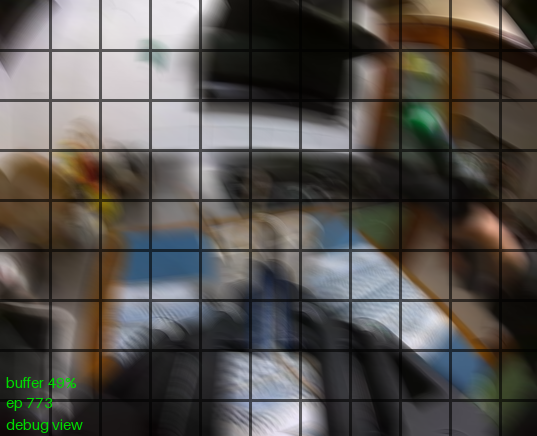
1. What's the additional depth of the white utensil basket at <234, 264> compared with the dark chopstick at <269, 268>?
6.5 in.
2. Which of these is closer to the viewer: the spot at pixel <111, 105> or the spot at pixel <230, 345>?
The spot at pixel <230, 345>.
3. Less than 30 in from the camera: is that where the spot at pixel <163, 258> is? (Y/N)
Y.
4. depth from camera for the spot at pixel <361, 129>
53.3 in.
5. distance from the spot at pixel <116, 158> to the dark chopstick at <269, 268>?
33.6 in.
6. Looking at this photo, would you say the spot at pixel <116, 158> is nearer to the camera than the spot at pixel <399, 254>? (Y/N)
Y.
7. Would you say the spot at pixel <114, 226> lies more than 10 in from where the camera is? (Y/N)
Y.
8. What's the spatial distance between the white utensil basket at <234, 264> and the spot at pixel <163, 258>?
9.9 in.
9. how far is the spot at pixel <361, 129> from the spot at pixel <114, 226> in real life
63.1 in.
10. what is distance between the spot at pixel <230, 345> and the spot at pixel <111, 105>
44.9 in.
